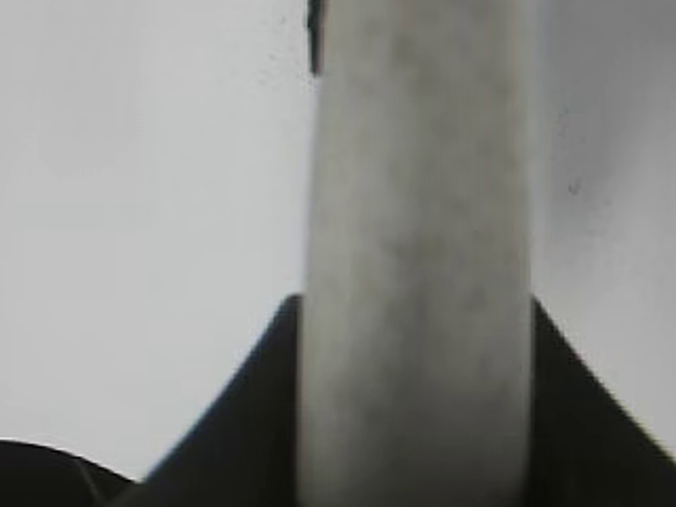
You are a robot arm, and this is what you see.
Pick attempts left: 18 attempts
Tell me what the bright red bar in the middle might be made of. The bar in the middle is pale grey rather than red, and its material isn't clear.
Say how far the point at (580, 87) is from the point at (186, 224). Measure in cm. 10.4
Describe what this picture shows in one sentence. A blurry, pale grey bar-like object stands upright in the middle of the view, with dark shapes on both sides of its lower part and a whitish surface behind it.
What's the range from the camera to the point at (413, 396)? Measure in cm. 8.0
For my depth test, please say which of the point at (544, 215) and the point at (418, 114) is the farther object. point at (544, 215)
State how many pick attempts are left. 18 attempts
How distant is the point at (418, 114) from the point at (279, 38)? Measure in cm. 16.8
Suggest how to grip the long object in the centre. Gently, by its two long sides.
